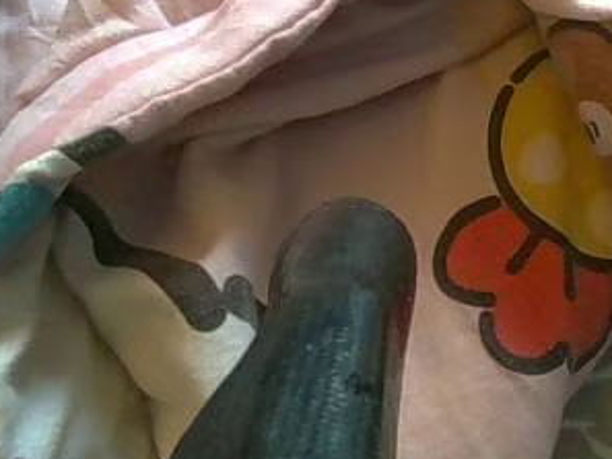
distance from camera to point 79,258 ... 200 millimetres
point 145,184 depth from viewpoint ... 206 millimetres
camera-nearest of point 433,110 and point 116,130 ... Point 116,130
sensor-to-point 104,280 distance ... 198 millimetres
